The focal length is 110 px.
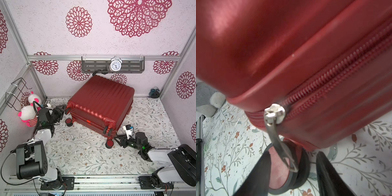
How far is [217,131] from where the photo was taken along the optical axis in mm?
402

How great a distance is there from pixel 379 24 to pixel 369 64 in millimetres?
18

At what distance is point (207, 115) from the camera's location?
49.2 cm

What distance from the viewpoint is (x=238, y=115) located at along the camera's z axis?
370 mm

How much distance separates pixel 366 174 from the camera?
4.95 inches

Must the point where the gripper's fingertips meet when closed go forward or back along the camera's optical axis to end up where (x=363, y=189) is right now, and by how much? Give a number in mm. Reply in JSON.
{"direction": "forward", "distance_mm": 26}

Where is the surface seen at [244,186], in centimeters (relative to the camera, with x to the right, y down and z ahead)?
(-2.7, 4.6, 6.1)

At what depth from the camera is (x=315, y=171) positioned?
157 millimetres

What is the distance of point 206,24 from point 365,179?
0.180 m

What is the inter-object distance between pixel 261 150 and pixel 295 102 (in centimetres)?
20.7

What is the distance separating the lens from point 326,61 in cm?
5.8

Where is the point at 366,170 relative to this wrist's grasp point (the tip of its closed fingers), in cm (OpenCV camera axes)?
(8.3, 2.9, 3.2)

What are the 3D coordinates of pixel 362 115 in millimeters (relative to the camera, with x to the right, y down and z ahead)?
(68, 16, 110)

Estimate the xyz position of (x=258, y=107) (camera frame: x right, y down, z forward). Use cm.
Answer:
(-2.2, 0.5, 6.8)

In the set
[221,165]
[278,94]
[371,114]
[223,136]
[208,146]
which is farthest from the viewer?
[208,146]

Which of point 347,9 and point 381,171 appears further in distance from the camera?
point 381,171

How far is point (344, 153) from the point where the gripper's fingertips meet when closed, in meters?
0.087

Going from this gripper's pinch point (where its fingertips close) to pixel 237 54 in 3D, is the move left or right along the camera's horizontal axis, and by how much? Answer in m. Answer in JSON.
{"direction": "left", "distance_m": 0.027}

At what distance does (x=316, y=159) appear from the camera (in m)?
0.096

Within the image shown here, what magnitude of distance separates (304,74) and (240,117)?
1.155 feet

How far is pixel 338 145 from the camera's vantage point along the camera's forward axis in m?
0.156

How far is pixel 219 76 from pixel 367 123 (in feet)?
0.493

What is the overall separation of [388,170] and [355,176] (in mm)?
34

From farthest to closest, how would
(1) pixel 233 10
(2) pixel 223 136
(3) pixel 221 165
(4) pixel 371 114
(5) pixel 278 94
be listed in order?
(2) pixel 223 136, (3) pixel 221 165, (4) pixel 371 114, (5) pixel 278 94, (1) pixel 233 10

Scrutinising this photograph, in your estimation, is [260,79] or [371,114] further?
[371,114]

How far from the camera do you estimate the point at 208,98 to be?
467mm

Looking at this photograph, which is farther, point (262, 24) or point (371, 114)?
point (371, 114)
